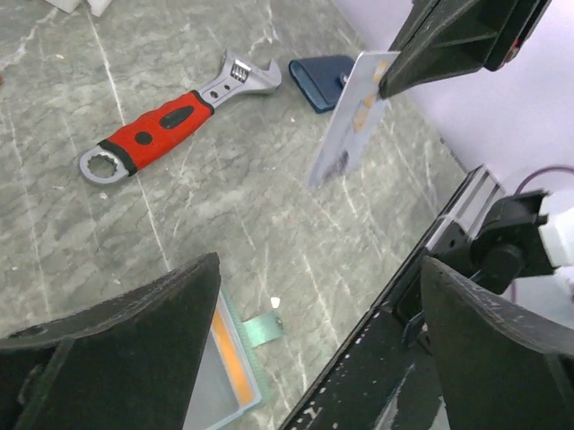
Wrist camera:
**Question:** how far forward must the claw go to be level with the red-handled wrench
Measure in m. Answer in JSON.
**Answer:** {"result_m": 0.186}

**Question:** Check whether the red-handled wrench lies right of the TCP. Answer in JSON.
**Answer:** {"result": false}

